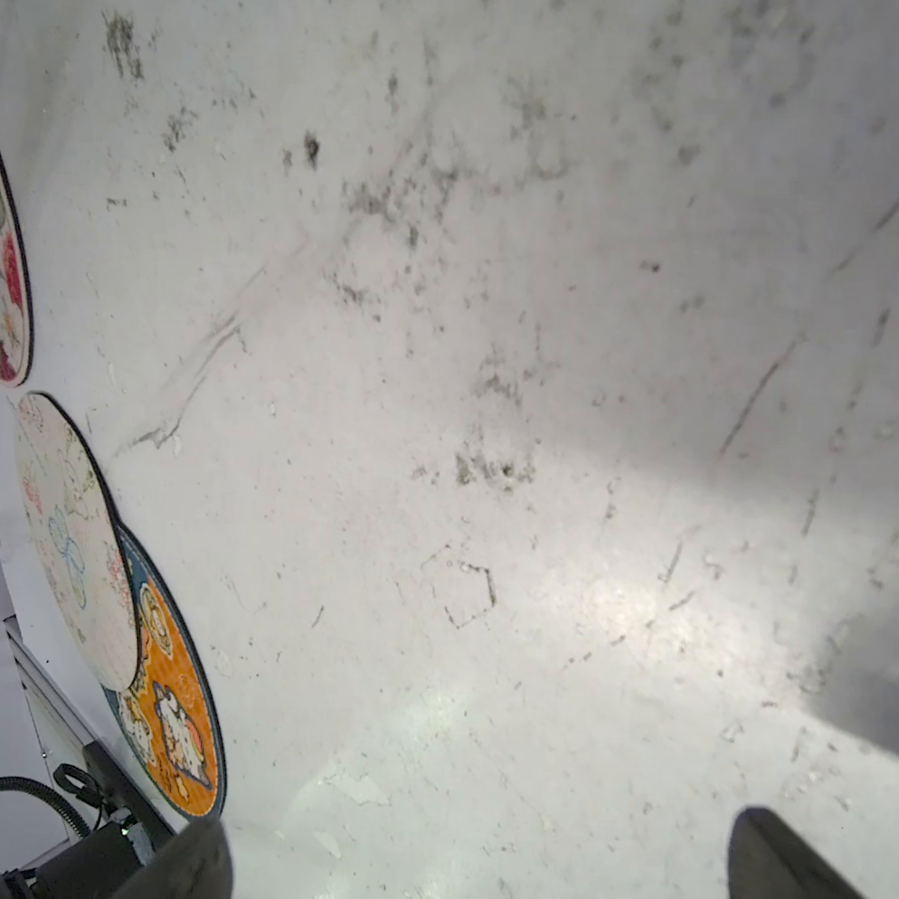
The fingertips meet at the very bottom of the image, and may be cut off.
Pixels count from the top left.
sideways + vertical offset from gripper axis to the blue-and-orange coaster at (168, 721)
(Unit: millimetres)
171 mm left, then 164 mm down
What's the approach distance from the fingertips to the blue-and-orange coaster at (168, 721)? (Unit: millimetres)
~187 mm
